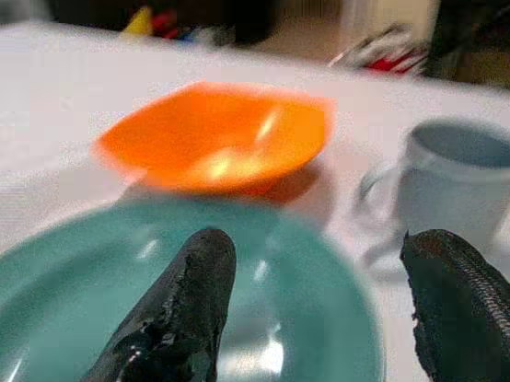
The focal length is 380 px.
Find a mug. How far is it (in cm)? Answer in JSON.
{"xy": [461, 168], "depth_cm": 21.3}
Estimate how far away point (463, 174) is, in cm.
21.4
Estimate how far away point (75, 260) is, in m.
0.22
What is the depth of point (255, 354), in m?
0.19
